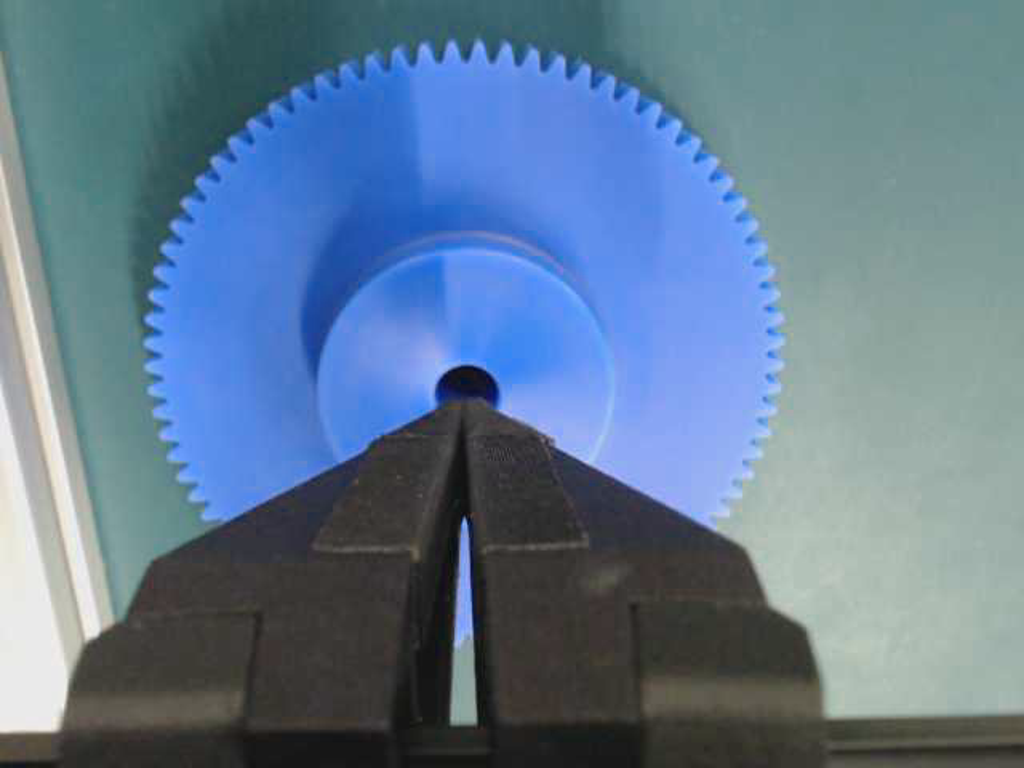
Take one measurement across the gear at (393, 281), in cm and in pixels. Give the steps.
True size: about 12.4 cm
Edges: (159, 280), (773, 284)
Apparent size = sqrt((773 - 159)^2 + (284 - 280)^2) = 614 px
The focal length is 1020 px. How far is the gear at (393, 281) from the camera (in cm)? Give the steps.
Distance = focal length * true size / apparent size = 1020 * 12.4 / 614 = 20.6 cm
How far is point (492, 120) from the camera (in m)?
0.19
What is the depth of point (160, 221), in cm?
21.2
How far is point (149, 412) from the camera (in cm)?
22.6
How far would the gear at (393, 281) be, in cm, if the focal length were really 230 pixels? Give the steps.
Distance = focal length * true size / apparent size = 230 * 12.4 / 614 = 4.6 cm
